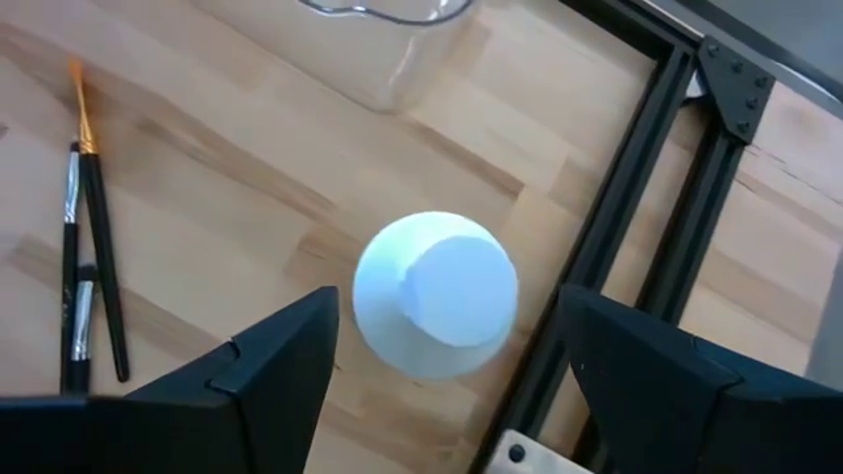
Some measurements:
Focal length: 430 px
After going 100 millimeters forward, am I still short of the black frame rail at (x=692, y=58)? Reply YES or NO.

YES

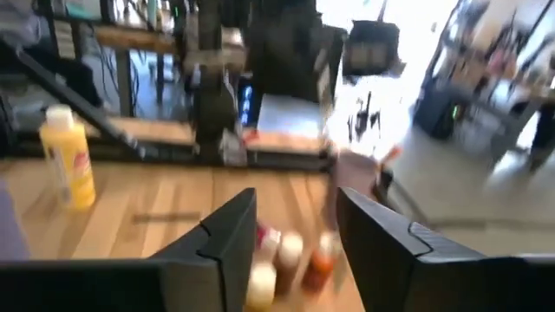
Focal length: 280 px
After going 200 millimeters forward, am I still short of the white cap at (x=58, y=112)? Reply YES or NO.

YES

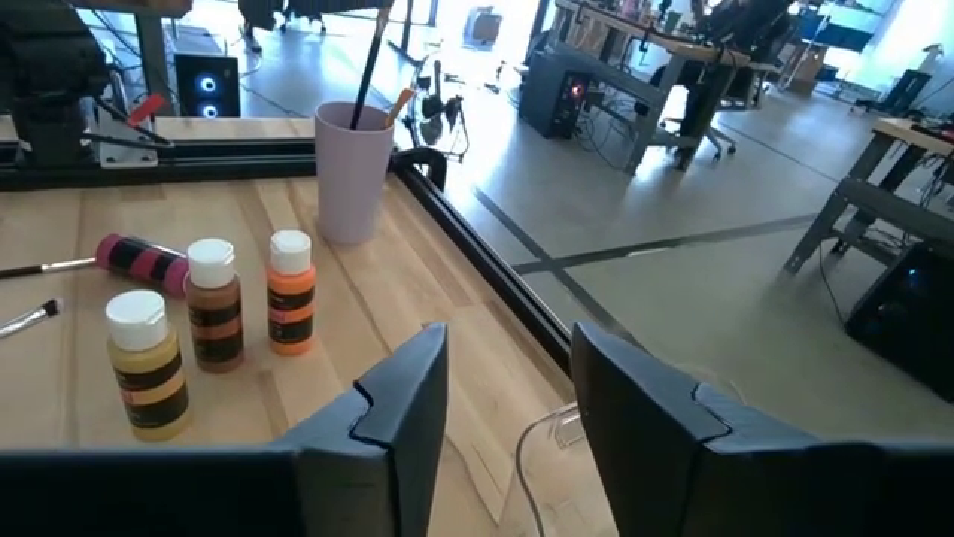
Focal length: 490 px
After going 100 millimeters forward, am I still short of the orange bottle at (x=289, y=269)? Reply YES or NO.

YES

